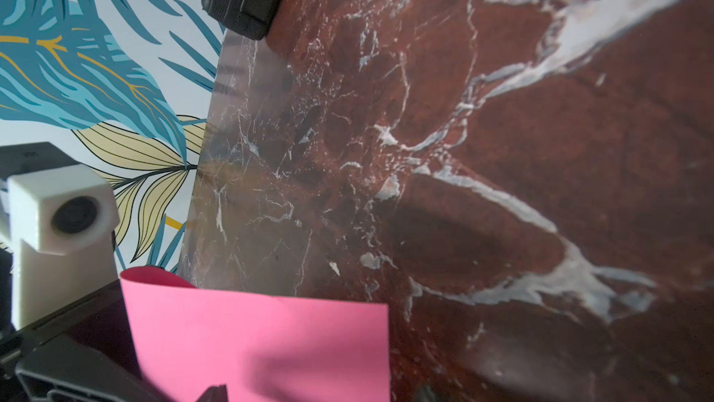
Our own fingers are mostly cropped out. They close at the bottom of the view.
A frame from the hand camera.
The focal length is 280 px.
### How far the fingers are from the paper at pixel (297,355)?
1.9 cm

